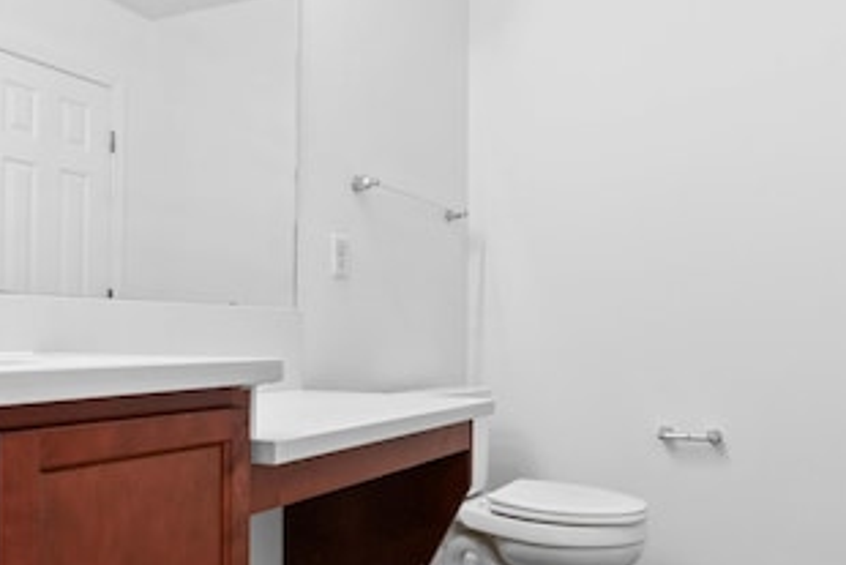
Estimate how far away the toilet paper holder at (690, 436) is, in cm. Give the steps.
Endpoints: (656, 435), (725, 439)
Actual size ≈ 21.7 cm
Size in pixels = √((725 - 656)² + (439 - 435)²) = 69 px
Focal length ≈ 800 px
Depth = focal length × actual size / size in pixels = 800 × 21.7 / 69 = 251.6 cm
